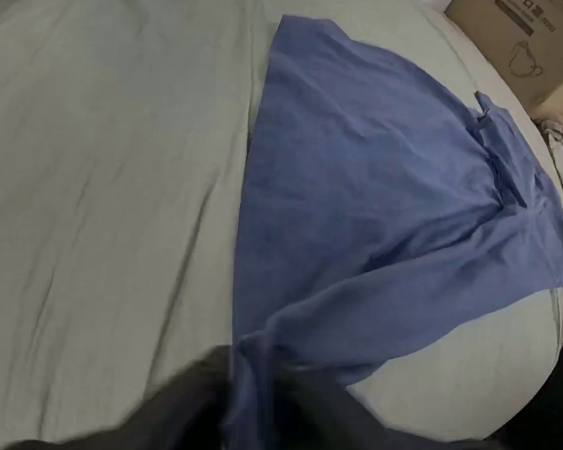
### In three-dimensional space, how far apart are the spot at pixel (156, 77) and the spot at pixel (7, 257) (cm)? A rough figure will do. Digits only.
19

### I wonder if the spot at pixel (478, 366) is further away from the camera than the spot at pixel (96, 1). Yes or no?
No.

### What's the camera's distance to the spot at pixel (156, 77) (cm)? A rough figure will do. Digits only.
22

### Guess how far the spot at pixel (154, 243) is from the lens. I need it in cm. A rough figure will do. Digits only.
16

### whats closer to the camera the spot at pixel (7, 257) or the spot at pixel (475, 368)
spot at pixel (7, 257)

### I need the actual distance from the spot at pixel (478, 366) to the spot at pixel (154, 243), not the on-screen one. I need it in cm. A rough figure will do. Digits only.
29

